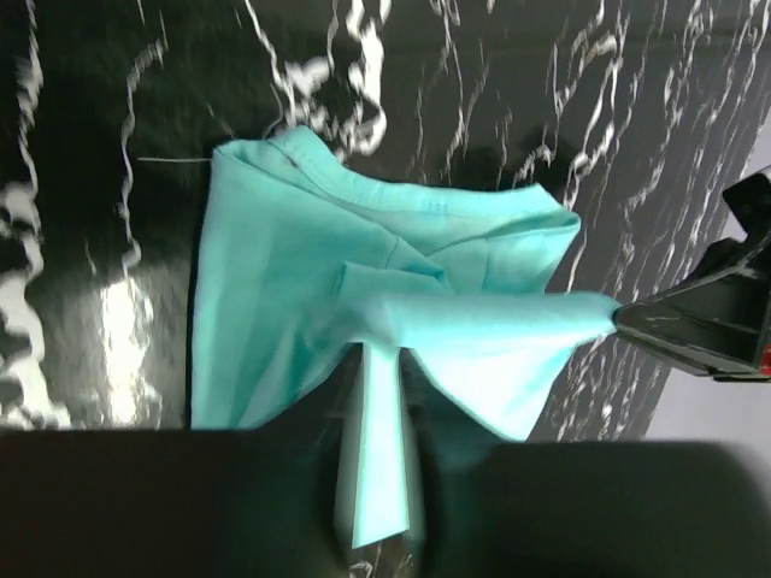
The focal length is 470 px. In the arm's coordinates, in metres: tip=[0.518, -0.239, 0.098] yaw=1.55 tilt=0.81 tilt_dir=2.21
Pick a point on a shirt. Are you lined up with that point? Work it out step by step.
Shirt: at (302, 277)
Where the gripper would land if lowered vertically: (272, 285)
Error right in the image ~ 0.013 m
Error up in the image ~ 0.001 m
Image right, in the arm's axes = (cos(yaw), sin(yaw)) = (cos(1.55), sin(1.55)) = (0.021, 1.000)
Image up, in the arm's axes = (-sin(yaw), cos(yaw)) = (-1.000, 0.021)
Move = error right * image right + error up * image up = 0.013 * (0.021, 1.000) + 0.001 * (-1.000, 0.021) = (-0.001, 0.013) m
Target = tip + move = (0.518, -0.239) + (-0.001, 0.013) = (0.517, -0.226) m
Length of the move = sqrt((-0.001)**2 + 0.013**2) = 0.013 m
Lined up (within 0.02 m)? 0.013 < 0.02, so yes
